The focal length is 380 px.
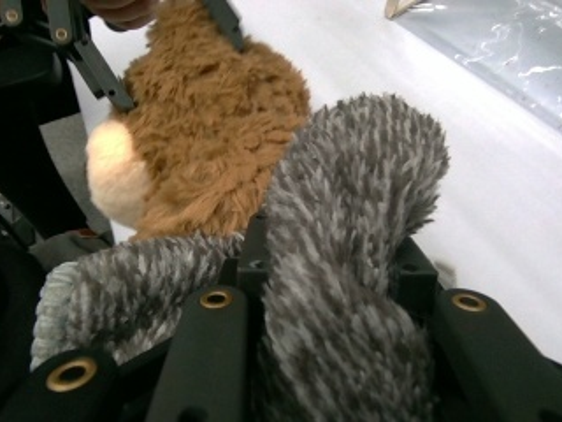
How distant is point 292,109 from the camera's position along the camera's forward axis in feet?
0.609

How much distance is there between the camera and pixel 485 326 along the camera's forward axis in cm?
6.4

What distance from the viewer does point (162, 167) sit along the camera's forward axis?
17.6cm

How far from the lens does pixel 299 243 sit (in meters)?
0.079

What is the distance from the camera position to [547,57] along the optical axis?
0.287m

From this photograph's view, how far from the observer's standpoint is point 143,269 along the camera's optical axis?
0.324ft

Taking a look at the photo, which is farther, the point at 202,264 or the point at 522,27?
the point at 522,27

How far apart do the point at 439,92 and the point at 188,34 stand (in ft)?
0.639

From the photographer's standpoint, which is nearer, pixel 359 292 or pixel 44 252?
pixel 359 292

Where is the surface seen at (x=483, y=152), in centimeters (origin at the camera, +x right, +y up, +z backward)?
(13.5, 3.9, -25.3)

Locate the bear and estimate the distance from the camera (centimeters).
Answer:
[209, 113], 17.8 centimeters

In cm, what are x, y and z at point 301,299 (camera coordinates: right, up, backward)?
(0.4, -1.6, -7.0)

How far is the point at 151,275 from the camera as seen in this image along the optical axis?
0.320 ft

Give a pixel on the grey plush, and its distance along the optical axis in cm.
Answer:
(350, 203), 8.3 cm

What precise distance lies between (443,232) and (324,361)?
0.608 ft

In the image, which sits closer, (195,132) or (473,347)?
(473,347)

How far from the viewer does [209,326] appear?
6.5 cm

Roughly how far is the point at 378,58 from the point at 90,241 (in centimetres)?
33.4
